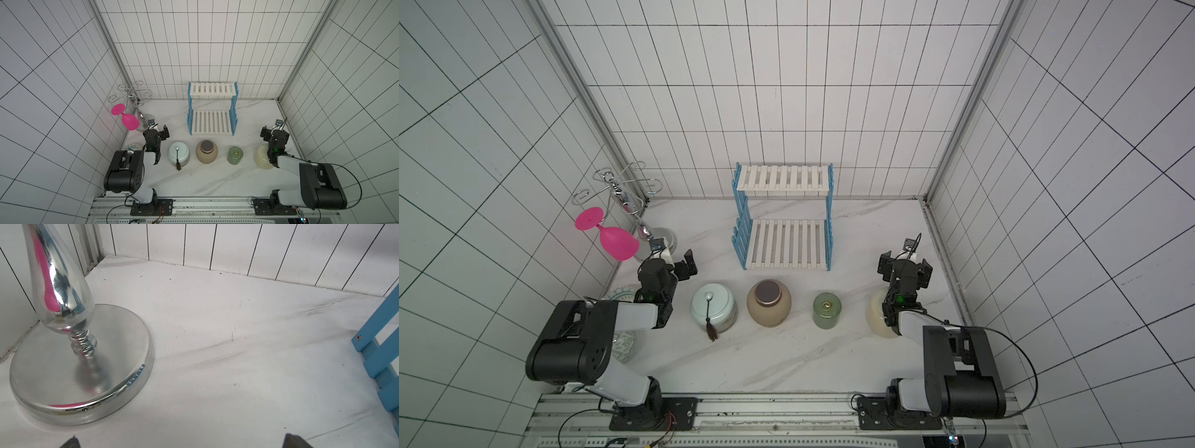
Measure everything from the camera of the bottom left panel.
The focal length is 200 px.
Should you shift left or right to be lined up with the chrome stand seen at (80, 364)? That's left.
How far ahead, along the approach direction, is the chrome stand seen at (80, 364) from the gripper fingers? Roughly 11 centimetres.
